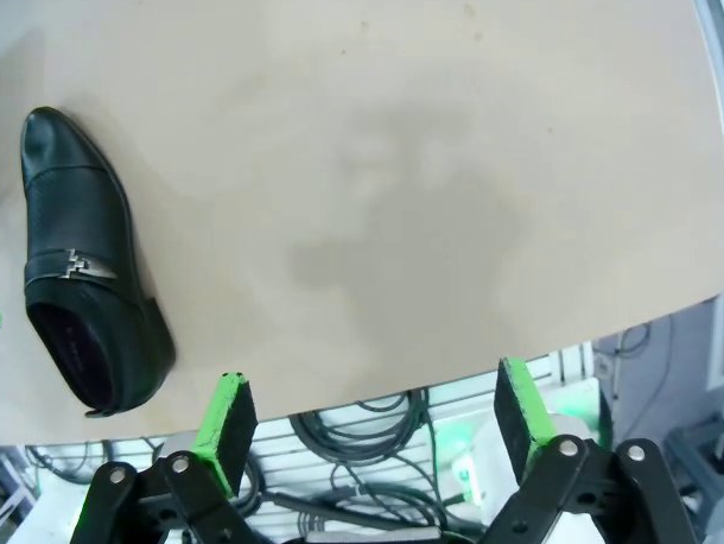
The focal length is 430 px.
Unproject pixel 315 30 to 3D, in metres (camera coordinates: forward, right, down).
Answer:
(0.284, -0.035, -0.179)

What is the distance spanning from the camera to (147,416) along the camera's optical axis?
0.391 m

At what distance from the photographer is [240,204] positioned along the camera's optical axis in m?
0.324

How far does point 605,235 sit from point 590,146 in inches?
2.90

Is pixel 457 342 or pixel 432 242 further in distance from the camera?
pixel 457 342

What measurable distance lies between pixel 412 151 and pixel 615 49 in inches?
7.51

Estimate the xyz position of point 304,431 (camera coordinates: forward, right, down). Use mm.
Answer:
(542, -77, 211)

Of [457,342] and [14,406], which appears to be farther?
[14,406]

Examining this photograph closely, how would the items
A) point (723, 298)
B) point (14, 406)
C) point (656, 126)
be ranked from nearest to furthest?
1. point (656, 126)
2. point (14, 406)
3. point (723, 298)

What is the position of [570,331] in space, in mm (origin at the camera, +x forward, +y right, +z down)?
(338, 178, 51)

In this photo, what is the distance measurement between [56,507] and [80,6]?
781 millimetres

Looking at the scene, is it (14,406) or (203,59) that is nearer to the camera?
(203,59)

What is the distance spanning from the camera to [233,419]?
114 mm

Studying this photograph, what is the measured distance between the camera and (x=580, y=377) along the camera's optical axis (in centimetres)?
50.6

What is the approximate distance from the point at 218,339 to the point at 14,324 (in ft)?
0.895

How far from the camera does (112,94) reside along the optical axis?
30.3cm

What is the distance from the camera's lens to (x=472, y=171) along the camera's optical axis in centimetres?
30.7

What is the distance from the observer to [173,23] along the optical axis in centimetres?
28.4

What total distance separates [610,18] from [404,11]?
0.169 metres

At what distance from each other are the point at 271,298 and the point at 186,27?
233 millimetres

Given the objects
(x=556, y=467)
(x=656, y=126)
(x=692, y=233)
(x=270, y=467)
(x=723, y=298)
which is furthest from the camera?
(x=723, y=298)

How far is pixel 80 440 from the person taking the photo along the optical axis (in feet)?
1.358

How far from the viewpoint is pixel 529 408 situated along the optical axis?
0.103 meters
